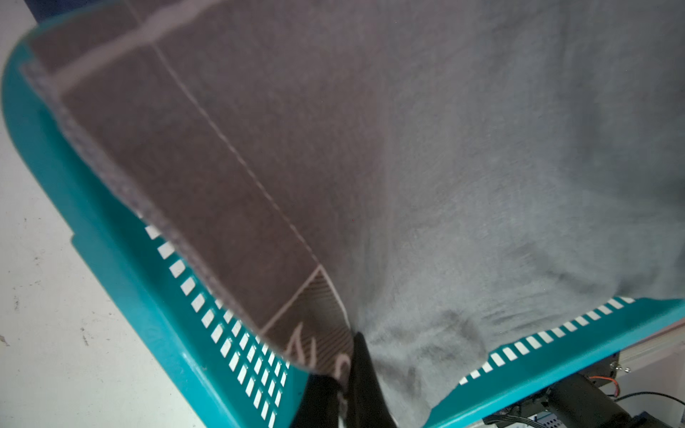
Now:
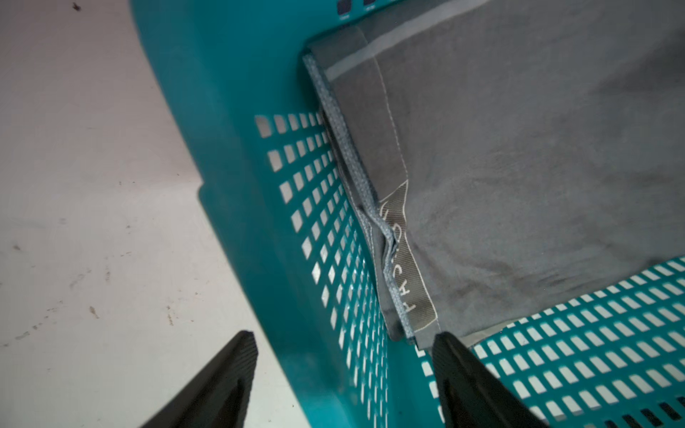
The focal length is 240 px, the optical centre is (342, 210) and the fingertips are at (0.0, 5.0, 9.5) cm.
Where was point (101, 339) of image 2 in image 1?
[13, 366]
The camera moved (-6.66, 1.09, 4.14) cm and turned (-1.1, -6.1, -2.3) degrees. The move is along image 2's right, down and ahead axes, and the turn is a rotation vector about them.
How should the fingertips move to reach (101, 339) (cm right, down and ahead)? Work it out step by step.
In image 1: (13, 366)
Lens distortion: small
Without the rotation = (13, 366) rotated by (1.1, 6.1, 2.3) degrees = (75, 330)
Shift in x = 75 - 101 = -26 px
Pixels from centre = 75 - 342 = -267 px
Depth = (focal length · move right - pixels from centre · move ahead) / shift = (240 · (-6.66) - (-267) · 4.14) / (-26) = (-1598.4 - (-1105.38)) / (-26) = -493.02 / (-26) = 19.0 cm
Right of the camera ≈ -19.2 cm
Down from the camera ≈ 9.6 cm
Offset = (right, down, depth) - fingertips = (-19.2, 9.6, 19.0) - (0.0, 5.0, 9.5) = (-19.2, 4.6, 9.5) cm
Would closing now pinch that exact spot? no
